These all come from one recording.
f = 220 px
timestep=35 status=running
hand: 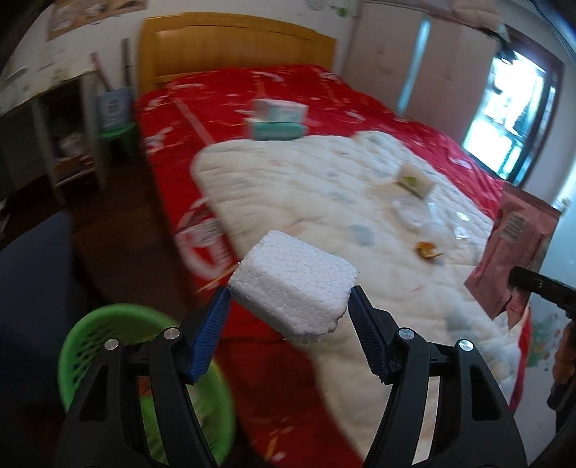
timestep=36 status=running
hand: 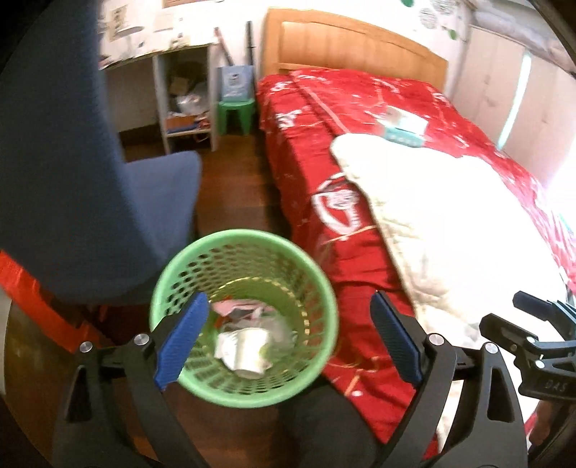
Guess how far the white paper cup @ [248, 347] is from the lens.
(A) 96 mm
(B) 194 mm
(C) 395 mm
(C)
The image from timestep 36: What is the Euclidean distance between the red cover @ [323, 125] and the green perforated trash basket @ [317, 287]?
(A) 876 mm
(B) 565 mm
(B)
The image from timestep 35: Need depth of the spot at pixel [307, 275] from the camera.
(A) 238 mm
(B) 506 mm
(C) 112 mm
(C)
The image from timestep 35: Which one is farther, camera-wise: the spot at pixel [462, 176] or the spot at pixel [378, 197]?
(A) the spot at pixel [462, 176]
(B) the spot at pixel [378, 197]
(A)
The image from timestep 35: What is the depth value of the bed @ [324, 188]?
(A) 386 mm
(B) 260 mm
(A)
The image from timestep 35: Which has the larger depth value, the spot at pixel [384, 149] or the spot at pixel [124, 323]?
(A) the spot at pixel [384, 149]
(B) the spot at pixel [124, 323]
(A)
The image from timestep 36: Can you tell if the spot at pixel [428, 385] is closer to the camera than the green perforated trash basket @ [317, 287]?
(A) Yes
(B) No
(A)
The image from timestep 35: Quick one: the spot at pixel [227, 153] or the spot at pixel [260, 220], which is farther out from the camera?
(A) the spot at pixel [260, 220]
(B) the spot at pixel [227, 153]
(B)
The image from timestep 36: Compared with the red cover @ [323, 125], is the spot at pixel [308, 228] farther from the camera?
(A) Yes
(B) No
(B)
